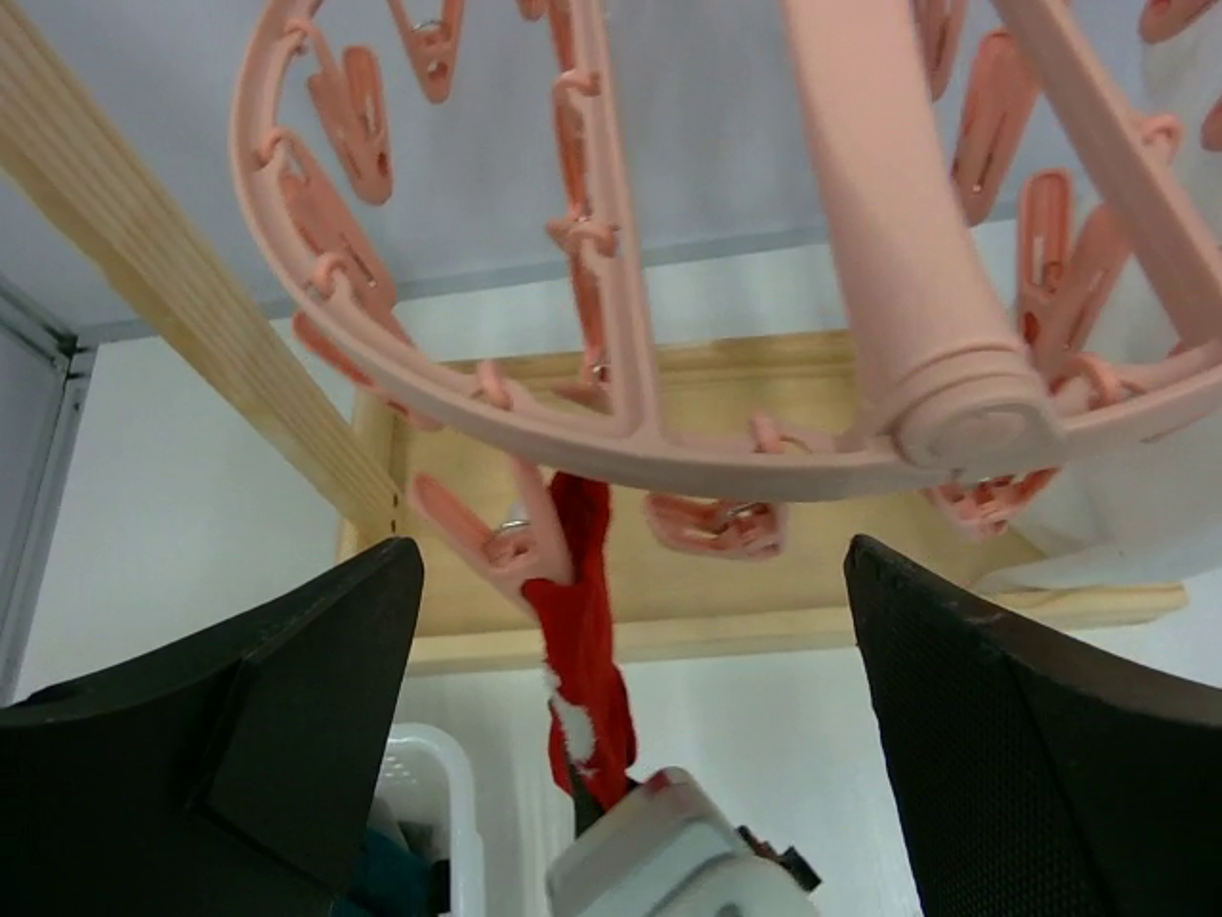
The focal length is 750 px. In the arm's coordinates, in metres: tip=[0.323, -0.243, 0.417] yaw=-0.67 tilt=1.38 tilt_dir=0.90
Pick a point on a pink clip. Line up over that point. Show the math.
Pink clip: at (527, 549)
Spot straight below the gripper: (654, 777)
Error right in the picture ≈ -0.025 m
Error up in the picture ≈ 0.016 m
Picture right, in the arm's axes = (cos(yaw), sin(yaw)) = (cos(-0.67), sin(-0.67)) = (0.784, -0.621)
Picture up, in the arm's axes = (-sin(yaw), cos(yaw)) = (0.621, 0.784)
Move = error right × picture right + error up × picture up = -0.025 × (0.784, -0.621) + 0.016 × (0.621, 0.784) = (-0.010, 0.028) m
Goal = tip + move = (0.323, -0.243) + (-0.010, 0.028) = (0.313, -0.215) m
Length of the move = √((-0.010)² + 0.028²) = 0.030 m
Already lined up (within 0.02 m)? 0.030 ≥ 0.02, so no
